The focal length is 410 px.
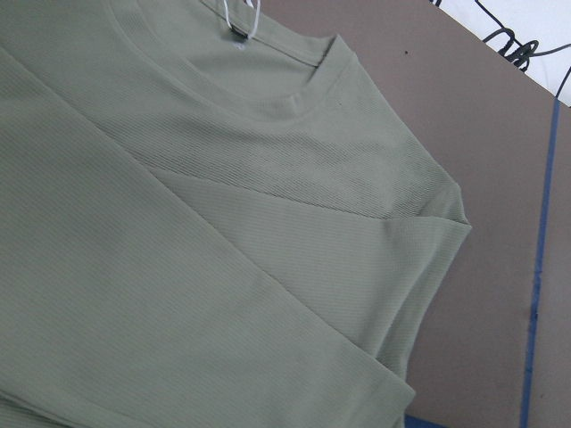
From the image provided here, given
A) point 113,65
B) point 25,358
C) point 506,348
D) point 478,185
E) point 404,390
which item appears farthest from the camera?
point 478,185

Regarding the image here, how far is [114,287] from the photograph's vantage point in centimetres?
25.7

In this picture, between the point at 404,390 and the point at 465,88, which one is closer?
the point at 404,390

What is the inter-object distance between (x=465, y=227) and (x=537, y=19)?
0.542 metres

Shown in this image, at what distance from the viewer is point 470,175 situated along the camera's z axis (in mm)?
412

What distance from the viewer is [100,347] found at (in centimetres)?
24.7

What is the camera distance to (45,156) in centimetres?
25.5

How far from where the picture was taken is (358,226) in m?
0.344

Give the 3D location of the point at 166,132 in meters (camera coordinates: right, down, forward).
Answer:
(-0.084, -0.059, 0.291)

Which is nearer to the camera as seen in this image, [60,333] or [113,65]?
[60,333]

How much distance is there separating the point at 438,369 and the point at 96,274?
10.98 inches

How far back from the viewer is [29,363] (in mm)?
231

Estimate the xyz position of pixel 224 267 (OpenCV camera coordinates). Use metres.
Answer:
(-0.043, 0.035, 0.288)

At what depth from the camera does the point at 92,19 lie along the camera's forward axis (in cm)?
28.6

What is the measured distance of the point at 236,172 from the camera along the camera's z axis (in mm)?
307

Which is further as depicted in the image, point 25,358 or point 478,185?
point 478,185

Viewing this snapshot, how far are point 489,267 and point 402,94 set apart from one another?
185 millimetres

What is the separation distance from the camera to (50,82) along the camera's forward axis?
0.266 meters

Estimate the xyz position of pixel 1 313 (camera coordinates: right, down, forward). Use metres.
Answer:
(-0.158, 0.054, 0.229)

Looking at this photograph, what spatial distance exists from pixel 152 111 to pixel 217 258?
0.112 metres

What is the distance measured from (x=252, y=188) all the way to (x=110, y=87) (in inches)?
4.69

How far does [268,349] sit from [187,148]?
153 millimetres

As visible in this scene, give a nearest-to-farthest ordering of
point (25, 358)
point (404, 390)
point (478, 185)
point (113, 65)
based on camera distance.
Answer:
point (25, 358) → point (113, 65) → point (404, 390) → point (478, 185)
